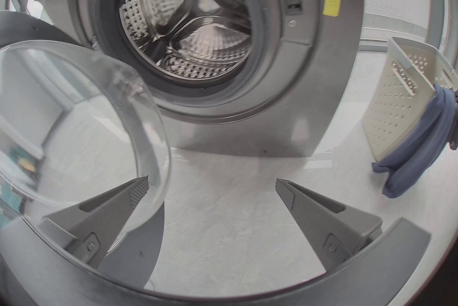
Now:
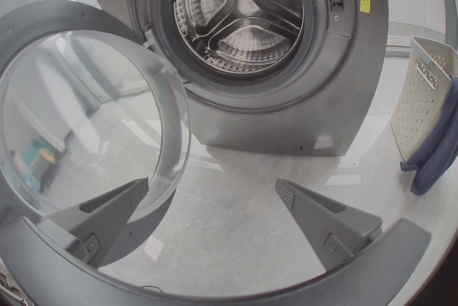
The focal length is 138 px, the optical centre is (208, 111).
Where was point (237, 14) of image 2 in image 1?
[198, 12]
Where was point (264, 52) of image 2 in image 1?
[230, 50]
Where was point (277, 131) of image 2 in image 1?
[238, 137]
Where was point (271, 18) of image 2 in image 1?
[233, 16]
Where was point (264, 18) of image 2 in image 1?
[225, 16]
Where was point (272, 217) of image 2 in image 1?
[240, 218]
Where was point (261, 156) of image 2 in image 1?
[228, 157]
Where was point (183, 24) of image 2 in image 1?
[142, 25]
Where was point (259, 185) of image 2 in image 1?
[226, 186]
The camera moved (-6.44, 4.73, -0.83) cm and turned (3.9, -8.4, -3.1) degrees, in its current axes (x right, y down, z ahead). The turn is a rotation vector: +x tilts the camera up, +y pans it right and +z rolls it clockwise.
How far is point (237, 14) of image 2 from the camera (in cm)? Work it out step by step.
In image 1: (198, 12)
Lens distortion: too large to triangulate
Depth by eye ≈ 43.3 cm
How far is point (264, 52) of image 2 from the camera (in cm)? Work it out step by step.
In image 1: (230, 50)
Lens distortion: too large to triangulate
Depth by eye ≈ 47.5 cm
